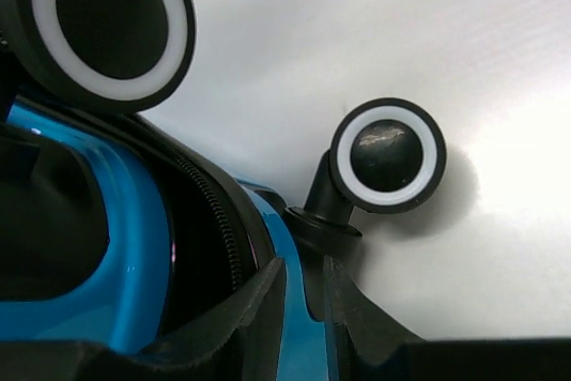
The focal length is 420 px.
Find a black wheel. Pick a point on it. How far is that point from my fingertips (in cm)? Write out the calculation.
Where the fingertips would meet: at (301, 267), depth ≈ 14.9 cm
Black wheel: at (389, 155), depth ≈ 18.9 cm
Forward = object depth - fingertip depth = 18.9 - 14.9 = 4.0 cm
Right of the fingertips ≈ 3.8 cm
Down from the fingertips ≈ -4.5 cm
Total distance = sqrt(forward^2 + right^2 + down^2) = sqrt(4.0^2 + 3.8^2 + (-4.5)^2) = 7.1 cm
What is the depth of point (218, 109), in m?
0.317
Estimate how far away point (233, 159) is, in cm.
30.4
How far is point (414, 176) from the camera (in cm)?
18.6
